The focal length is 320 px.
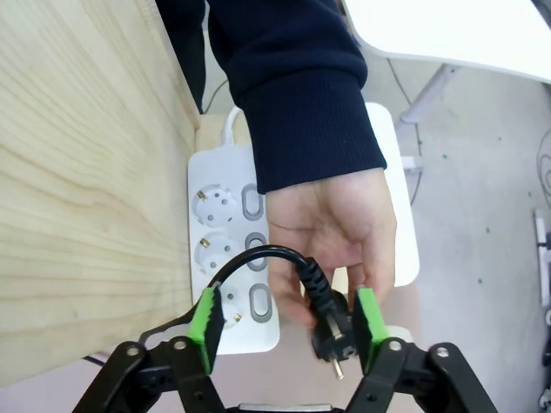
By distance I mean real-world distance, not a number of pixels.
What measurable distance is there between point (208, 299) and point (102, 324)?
4.6 centimetres

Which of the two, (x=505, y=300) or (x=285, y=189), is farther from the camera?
(x=505, y=300)

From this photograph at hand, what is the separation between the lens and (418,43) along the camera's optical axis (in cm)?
43.0

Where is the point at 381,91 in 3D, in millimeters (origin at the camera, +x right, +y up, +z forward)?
(523, 569, 1425)

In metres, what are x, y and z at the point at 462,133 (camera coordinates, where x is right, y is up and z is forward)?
(0.954, 0.378, 1.383)

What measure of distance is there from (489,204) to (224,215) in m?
1.509

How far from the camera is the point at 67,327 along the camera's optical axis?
0.080 metres

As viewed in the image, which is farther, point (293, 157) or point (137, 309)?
point (293, 157)

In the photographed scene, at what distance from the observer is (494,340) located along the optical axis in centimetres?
116.1

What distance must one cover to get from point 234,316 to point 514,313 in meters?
1.614

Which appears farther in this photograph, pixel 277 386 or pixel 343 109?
pixel 277 386

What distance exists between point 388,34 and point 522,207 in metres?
1.450

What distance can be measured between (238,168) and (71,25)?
194 millimetres

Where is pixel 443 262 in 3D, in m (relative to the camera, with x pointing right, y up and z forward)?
(0.743, -0.242, 1.241)

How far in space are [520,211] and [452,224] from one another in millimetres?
488

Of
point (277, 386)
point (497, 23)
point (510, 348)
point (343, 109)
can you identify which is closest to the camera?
point (343, 109)

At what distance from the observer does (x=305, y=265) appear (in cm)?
17.3

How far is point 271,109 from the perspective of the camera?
0.192 meters

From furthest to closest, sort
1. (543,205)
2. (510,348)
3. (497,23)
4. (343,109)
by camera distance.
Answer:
1. (543,205)
2. (510,348)
3. (497,23)
4. (343,109)

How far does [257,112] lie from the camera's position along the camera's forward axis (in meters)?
0.198

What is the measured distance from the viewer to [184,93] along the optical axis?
10.30 inches

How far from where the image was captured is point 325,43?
0.586 feet

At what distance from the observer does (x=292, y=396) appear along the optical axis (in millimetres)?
309
